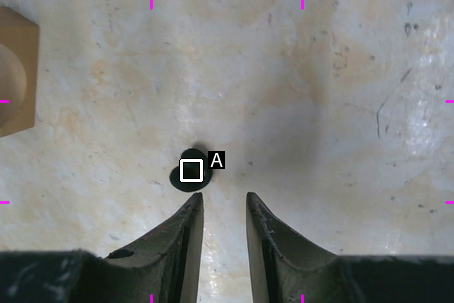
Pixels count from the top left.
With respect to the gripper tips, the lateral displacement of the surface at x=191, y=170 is 0.020 m left.
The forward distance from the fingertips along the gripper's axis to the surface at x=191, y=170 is 0.023 m.
